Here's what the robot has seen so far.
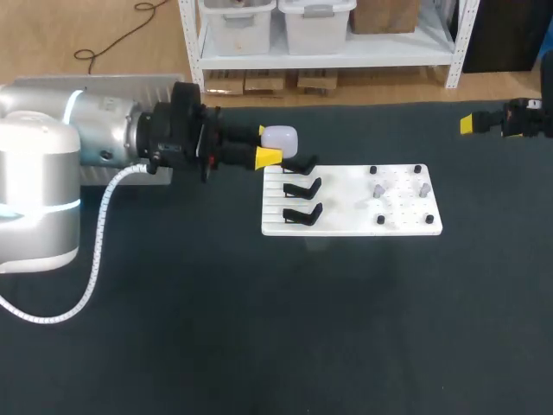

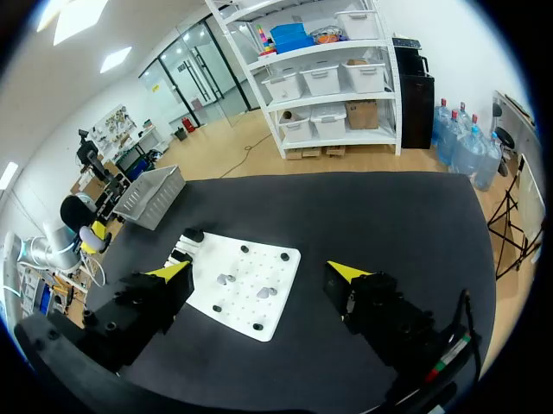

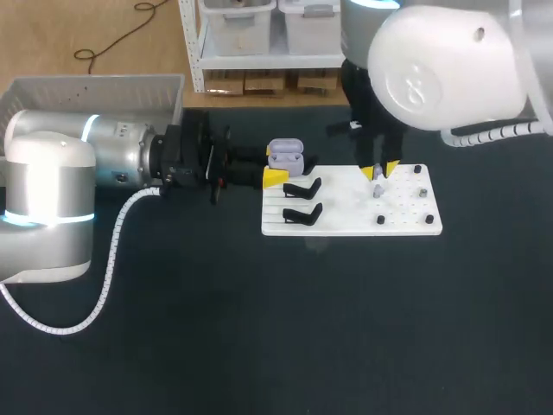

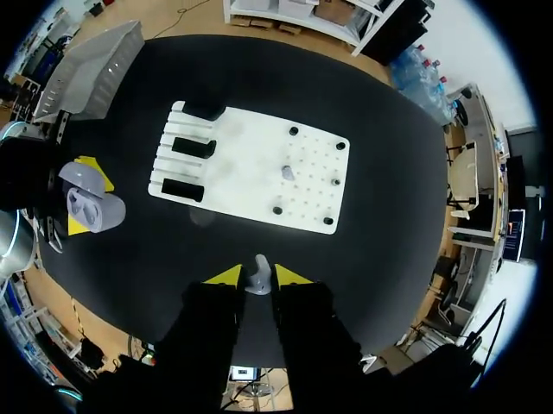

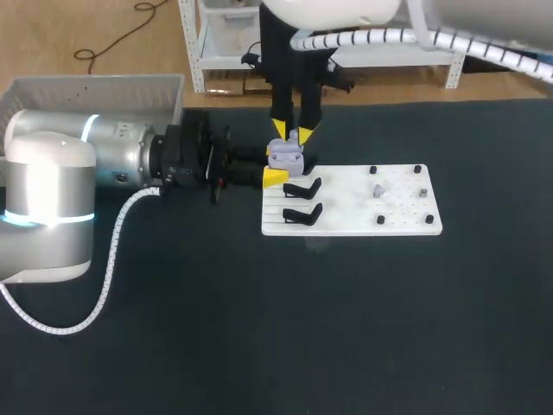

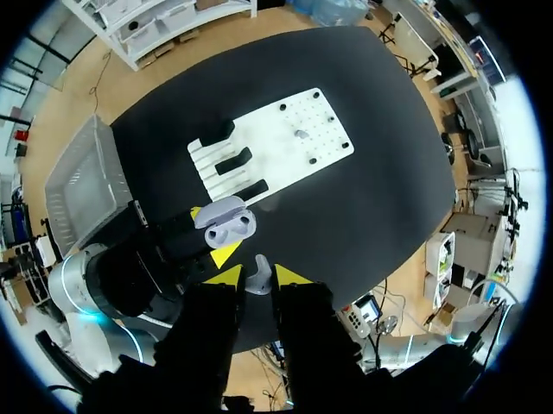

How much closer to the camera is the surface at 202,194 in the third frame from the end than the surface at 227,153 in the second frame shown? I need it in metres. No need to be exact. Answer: 2.2
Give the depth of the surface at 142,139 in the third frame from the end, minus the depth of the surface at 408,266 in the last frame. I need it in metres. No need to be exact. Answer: -0.8
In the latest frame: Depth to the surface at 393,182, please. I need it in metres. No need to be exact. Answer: 0.3
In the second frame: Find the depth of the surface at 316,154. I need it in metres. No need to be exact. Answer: 1.6
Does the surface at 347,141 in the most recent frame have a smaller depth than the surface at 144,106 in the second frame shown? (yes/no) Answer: Yes.
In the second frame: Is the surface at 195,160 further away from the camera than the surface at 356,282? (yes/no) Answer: Yes.
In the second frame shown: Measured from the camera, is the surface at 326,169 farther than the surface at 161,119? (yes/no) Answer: No.
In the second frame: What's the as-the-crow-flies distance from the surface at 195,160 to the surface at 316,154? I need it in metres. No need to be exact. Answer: 2.0
